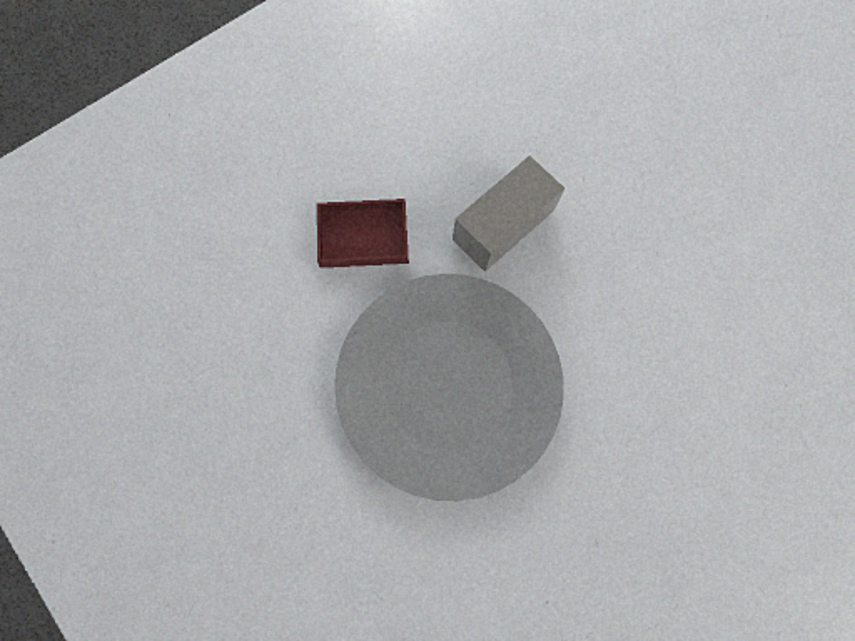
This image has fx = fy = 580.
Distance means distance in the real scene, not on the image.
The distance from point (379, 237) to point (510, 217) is 14 centimeters.
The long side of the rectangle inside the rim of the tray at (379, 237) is 9 centimeters.
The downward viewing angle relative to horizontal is 74 degrees.
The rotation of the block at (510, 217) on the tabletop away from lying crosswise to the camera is 43 degrees.
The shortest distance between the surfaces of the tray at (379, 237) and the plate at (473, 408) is 2 centimeters.
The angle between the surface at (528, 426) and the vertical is 76 degrees.
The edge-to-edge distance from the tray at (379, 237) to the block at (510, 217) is 5 centimeters.
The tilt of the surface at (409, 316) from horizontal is 17 degrees.
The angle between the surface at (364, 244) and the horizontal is 0 degrees.
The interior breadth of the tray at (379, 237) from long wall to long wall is 6 centimeters.
